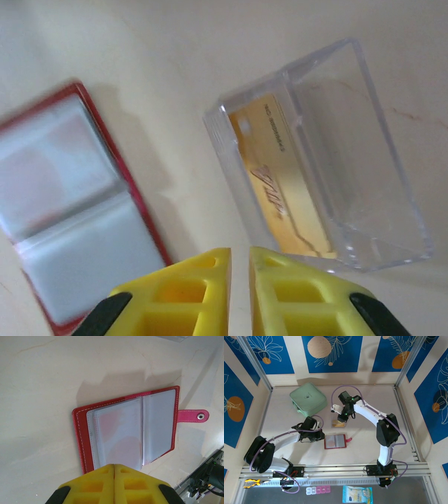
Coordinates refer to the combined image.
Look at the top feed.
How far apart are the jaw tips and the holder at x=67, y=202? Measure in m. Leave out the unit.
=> 0.155
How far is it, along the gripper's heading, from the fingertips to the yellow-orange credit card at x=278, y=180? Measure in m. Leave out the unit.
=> 0.066
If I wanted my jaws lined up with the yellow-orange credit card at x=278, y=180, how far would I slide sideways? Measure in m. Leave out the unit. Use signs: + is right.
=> +0.021
